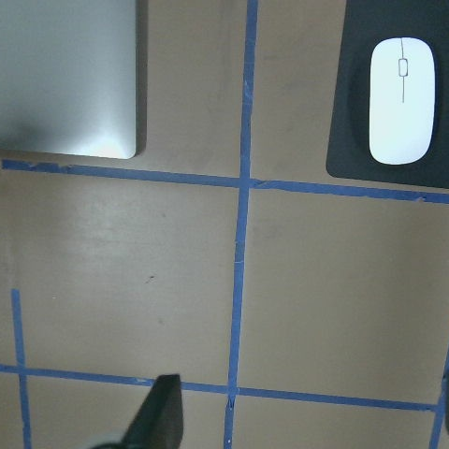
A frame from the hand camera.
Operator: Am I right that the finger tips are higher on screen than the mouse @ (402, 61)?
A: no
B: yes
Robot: A
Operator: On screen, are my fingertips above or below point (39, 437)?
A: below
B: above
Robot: B
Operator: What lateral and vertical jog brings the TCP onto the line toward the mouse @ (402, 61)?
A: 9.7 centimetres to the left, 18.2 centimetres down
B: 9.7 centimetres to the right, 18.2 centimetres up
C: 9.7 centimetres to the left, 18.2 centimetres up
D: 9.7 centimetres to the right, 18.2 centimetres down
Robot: B
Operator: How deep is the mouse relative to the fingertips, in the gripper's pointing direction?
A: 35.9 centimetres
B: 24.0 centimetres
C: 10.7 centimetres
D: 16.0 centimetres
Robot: B
